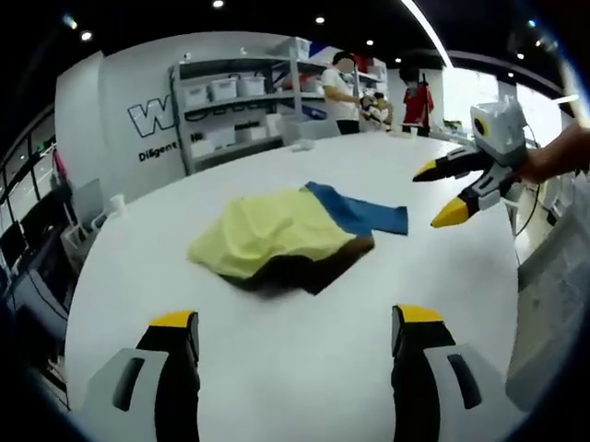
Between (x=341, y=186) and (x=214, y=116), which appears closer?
(x=341, y=186)

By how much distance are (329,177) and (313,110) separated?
10.921 ft

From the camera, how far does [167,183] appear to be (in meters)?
2.071

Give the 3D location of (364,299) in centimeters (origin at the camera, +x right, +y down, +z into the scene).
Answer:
(7.7, 9.2, 20.6)

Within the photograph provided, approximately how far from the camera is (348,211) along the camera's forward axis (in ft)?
1.186

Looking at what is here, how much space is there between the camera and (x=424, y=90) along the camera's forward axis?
1414mm

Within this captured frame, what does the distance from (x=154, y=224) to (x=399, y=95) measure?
5.917m

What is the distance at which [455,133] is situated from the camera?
7.372 ft

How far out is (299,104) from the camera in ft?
7.458

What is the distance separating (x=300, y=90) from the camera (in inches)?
105.13

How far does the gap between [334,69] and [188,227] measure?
1.848m

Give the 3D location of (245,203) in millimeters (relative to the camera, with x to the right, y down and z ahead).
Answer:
(-90, -30, 323)

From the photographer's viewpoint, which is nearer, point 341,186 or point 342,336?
point 342,336

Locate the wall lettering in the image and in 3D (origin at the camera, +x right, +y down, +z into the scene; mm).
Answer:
[152, 118], at (-1800, -1263, 1657)

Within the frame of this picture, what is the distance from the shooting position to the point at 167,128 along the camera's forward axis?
1.845 meters

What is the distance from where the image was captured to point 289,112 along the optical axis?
9.566ft

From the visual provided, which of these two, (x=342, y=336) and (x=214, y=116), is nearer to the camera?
(x=342, y=336)

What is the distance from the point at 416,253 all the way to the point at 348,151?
744 millimetres
